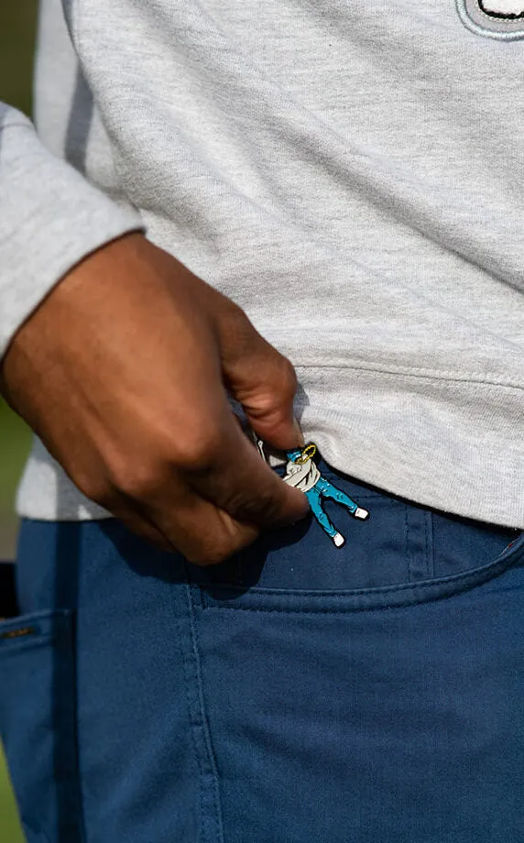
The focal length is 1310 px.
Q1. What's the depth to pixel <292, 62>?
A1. 438 mm

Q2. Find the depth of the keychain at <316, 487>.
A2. 444 mm

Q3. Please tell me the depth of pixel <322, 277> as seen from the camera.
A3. 437 mm

